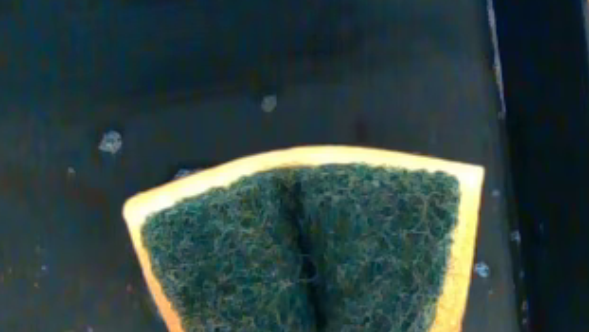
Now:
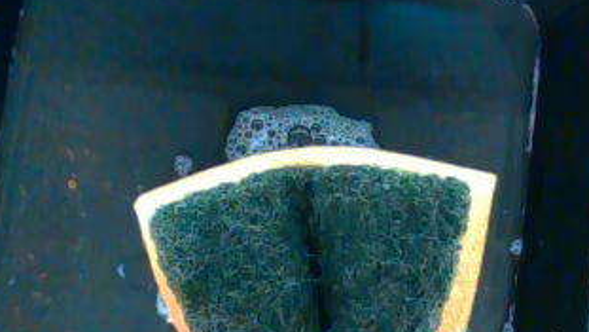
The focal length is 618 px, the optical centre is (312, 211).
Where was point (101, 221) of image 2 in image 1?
[9, 319]
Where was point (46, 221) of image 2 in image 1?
out of view
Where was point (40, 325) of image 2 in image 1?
out of view
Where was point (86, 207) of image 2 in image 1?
out of view
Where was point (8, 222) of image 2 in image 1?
out of view
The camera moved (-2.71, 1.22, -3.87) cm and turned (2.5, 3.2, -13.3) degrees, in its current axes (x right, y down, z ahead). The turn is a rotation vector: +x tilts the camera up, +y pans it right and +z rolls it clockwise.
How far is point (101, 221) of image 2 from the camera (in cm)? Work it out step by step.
Same point in image 1: (9, 319)
Lens distortion: small
With the camera's turn undone = (9, 319) rotated by (-2.5, -3.2, 13.3) degrees = (-58, 271)
Parallax in x = -58 - 101 = -159 px
Pixels from centre = -58 - 312 = -370 px
Depth = (focal length × move right - pixels from centre × move ahead) / parallax = (618 × (-2.71) - (-370) × (-3.87)) / (-159) = (-1674.78 - 1431.9) / (-159) = -3106.68 / (-159) = 19.5 cm
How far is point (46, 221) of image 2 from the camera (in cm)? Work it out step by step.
Same point in image 1: out of view, so can't triangulate
Estimated depth ≈ 19.3 cm
